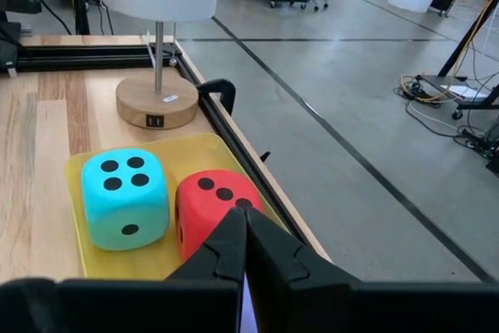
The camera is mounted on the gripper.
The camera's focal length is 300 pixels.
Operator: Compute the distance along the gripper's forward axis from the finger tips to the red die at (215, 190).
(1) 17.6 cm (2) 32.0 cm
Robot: 1
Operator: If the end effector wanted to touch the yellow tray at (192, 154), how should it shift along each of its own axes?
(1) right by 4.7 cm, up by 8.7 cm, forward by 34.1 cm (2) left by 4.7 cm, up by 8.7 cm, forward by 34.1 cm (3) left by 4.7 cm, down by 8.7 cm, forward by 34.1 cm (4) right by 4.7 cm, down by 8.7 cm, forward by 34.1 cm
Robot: 3
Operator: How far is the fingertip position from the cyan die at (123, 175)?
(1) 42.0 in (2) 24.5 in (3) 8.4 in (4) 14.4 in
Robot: 3
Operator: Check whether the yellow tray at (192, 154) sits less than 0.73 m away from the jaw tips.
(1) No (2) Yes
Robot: 2
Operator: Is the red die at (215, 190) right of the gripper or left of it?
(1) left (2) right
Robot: 1
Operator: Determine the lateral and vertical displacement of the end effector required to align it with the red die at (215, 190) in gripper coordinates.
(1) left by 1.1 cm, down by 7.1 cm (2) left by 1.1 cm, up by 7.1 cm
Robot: 1
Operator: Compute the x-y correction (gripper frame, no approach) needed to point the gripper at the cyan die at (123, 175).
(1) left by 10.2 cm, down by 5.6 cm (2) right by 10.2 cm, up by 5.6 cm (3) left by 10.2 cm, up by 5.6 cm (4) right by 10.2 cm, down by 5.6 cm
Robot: 1
